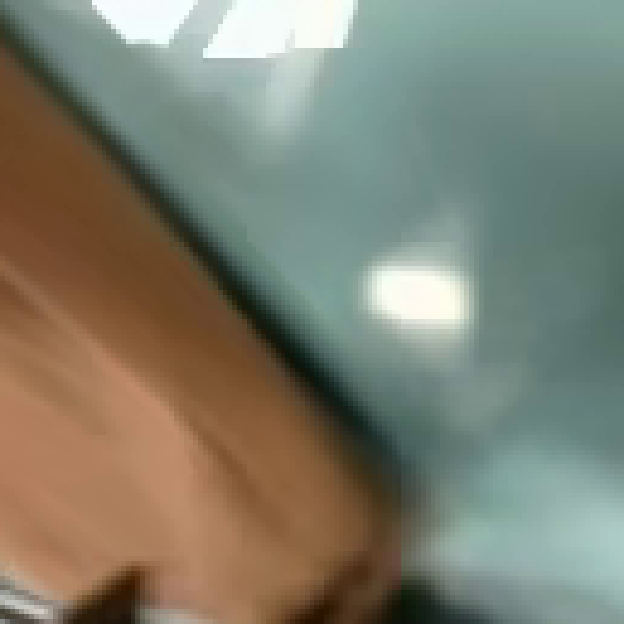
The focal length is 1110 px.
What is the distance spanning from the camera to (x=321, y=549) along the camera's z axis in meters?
0.17

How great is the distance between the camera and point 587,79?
0.319ft

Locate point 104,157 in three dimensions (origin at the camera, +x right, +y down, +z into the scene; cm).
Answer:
(-2.5, -1.9, 13.4)

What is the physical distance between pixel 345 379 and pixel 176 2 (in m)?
0.06

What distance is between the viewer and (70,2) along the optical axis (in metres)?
0.12

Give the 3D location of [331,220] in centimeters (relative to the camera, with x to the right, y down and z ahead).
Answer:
(0.2, -1.0, 12.7)

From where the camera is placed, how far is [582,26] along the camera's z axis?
3.69 inches

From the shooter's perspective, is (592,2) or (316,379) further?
(316,379)

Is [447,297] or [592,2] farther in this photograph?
[447,297]

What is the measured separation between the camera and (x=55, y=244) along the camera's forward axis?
14.8 centimetres

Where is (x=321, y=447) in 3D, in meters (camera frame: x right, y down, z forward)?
(0.001, 0.020, 0.164)

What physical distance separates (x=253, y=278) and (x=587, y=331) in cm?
4.3

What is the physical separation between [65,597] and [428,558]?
9.5cm

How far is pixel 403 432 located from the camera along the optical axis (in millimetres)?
160

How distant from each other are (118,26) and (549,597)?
0.390 ft

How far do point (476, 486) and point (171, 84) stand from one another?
0.08 meters

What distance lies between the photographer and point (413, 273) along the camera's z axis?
12.9 cm

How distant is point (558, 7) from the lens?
9.3cm

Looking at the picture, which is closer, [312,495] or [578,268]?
[578,268]

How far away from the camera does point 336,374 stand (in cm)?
15.4
